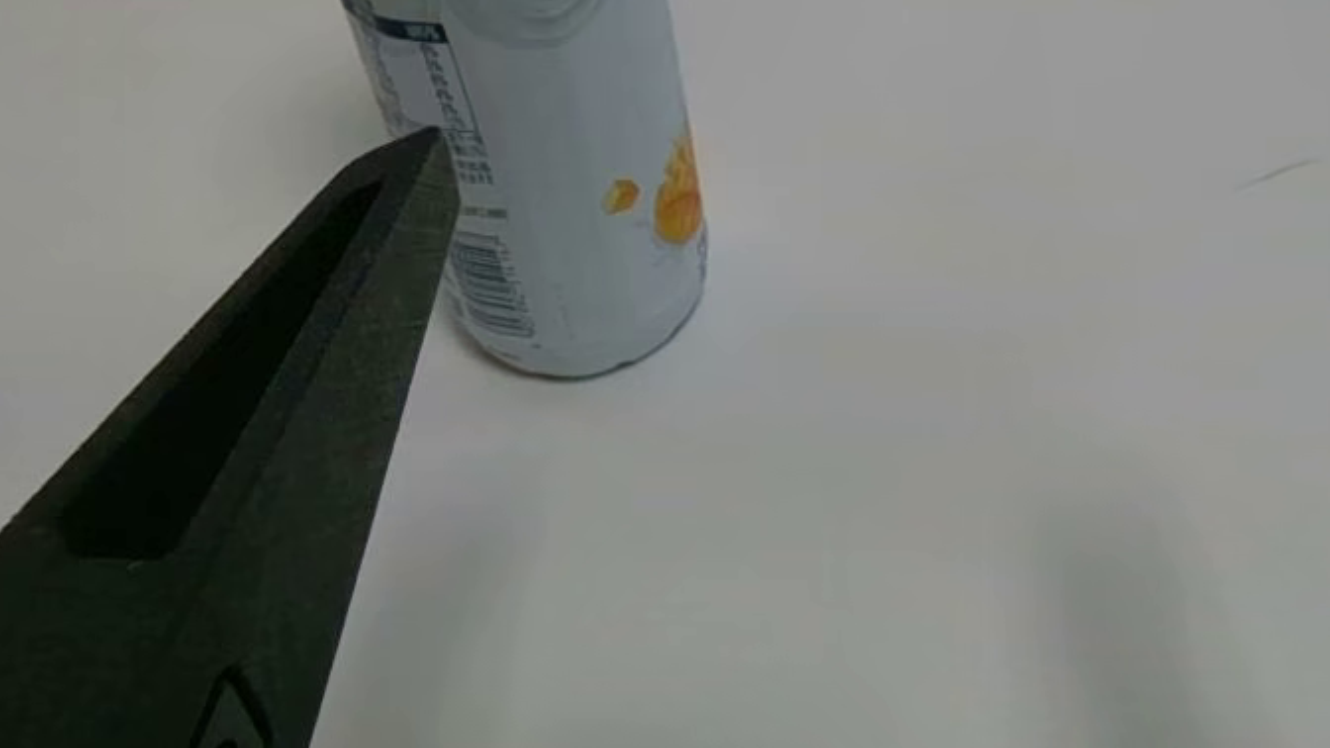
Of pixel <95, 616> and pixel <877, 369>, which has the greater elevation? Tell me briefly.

Pixel <95, 616> is higher.

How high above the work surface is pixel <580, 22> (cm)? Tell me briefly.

Its height is 7.4 cm.

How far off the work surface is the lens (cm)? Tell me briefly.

The camera is at 17.9 cm.

